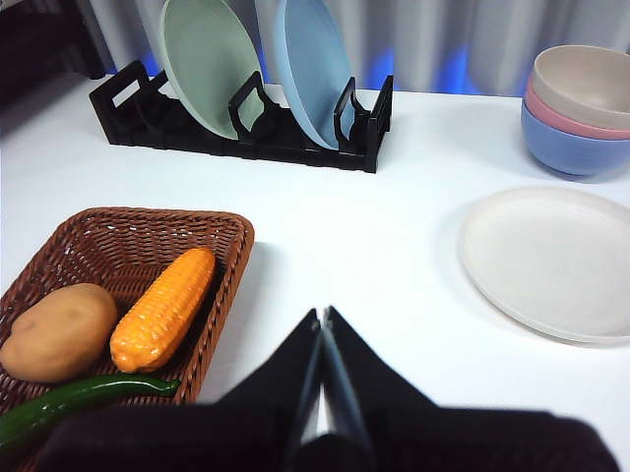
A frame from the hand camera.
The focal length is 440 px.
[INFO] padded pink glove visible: NO.
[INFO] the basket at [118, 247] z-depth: 44.8 cm.
